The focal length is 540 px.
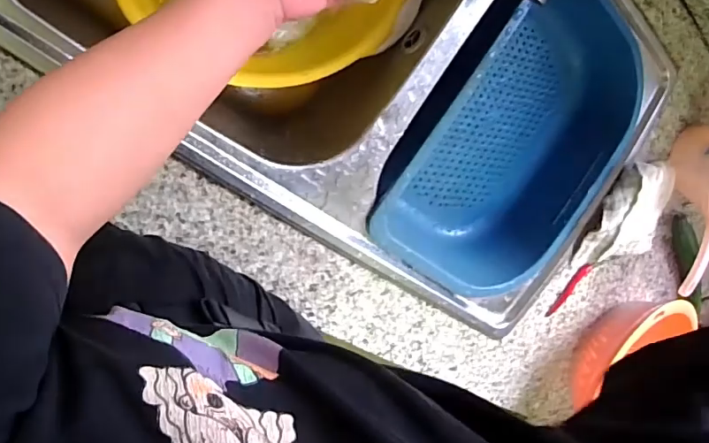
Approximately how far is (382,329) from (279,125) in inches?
9.92

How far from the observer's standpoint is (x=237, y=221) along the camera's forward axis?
484mm

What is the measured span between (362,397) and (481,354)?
443 mm

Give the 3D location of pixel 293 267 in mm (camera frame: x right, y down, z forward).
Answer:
(-59, 44, 523)

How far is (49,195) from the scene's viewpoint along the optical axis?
23.9 centimetres

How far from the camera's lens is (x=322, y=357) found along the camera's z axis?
11.11 inches

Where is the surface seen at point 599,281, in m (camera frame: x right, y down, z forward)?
(0.342, 0.090, 0.697)

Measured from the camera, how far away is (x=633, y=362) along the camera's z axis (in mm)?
323

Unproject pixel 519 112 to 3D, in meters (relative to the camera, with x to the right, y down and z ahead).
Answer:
(0.211, -0.131, 0.653)

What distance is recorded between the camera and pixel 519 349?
689 millimetres

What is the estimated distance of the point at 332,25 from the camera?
540mm

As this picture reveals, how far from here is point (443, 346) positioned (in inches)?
25.12

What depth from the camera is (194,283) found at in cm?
39.3

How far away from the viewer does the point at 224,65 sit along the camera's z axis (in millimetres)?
314
